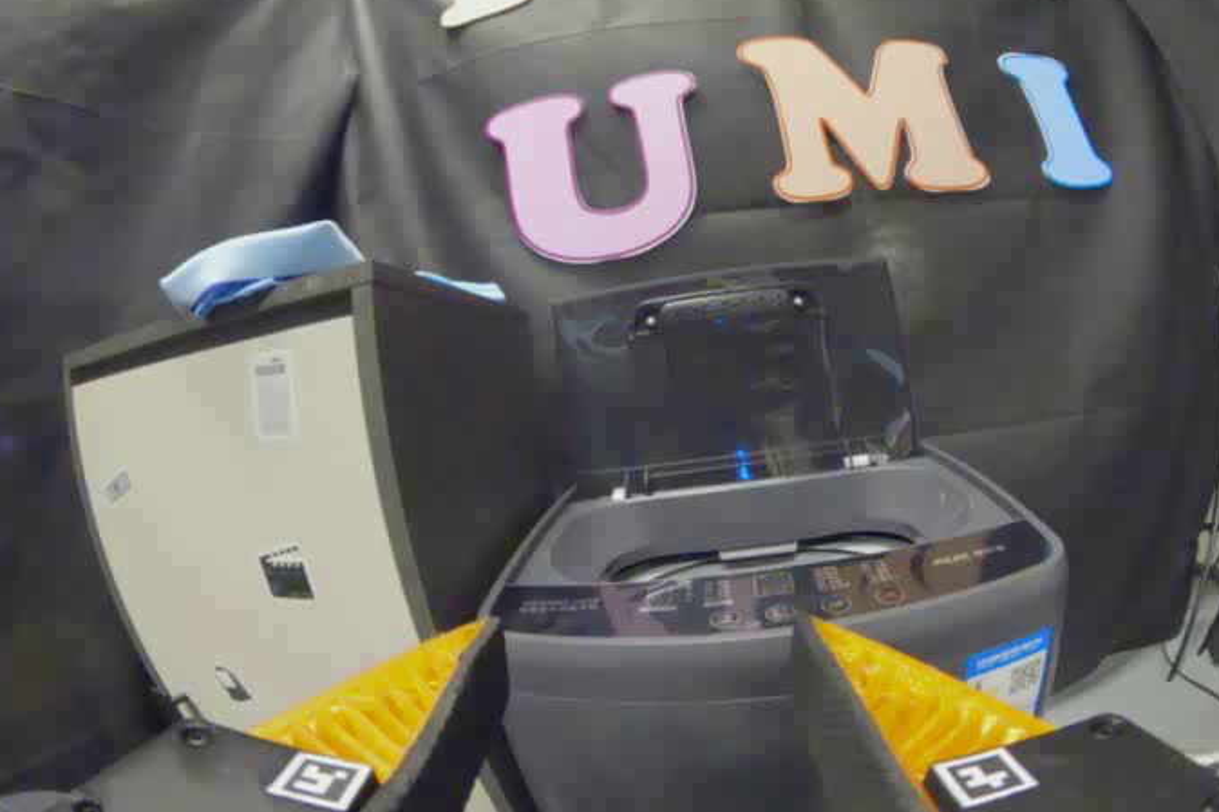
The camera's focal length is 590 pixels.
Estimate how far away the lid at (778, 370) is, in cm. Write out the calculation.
Real span ≈ 34.3 cm
Edge pixels: (564, 396), (903, 355)
Apparent span = √((903 - 564)² + (396 - 355)²) = 341 px
Depth = focal length · real span / apparent span = 590 · 34.3 / 341 = 59.3 cm
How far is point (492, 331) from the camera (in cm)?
47.9
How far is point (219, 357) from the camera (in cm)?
30.1
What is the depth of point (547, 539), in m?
0.463
